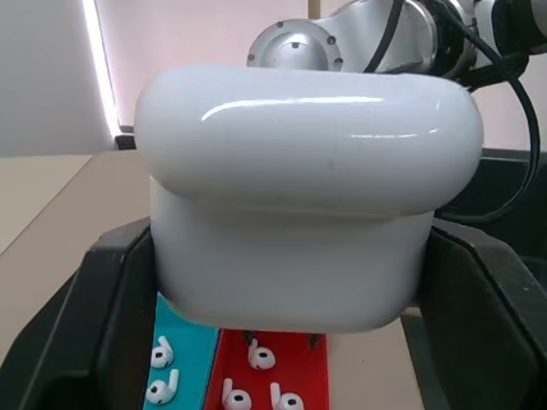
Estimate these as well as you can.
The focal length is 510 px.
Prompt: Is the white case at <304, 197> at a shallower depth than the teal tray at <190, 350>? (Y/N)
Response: Y.

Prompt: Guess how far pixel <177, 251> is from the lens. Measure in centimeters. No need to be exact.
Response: 9

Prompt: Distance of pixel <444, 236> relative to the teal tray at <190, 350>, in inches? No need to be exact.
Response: 12

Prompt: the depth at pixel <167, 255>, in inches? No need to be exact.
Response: 4

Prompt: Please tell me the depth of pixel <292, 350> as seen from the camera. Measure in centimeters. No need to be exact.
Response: 35

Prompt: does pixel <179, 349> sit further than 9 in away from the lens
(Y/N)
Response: Y.

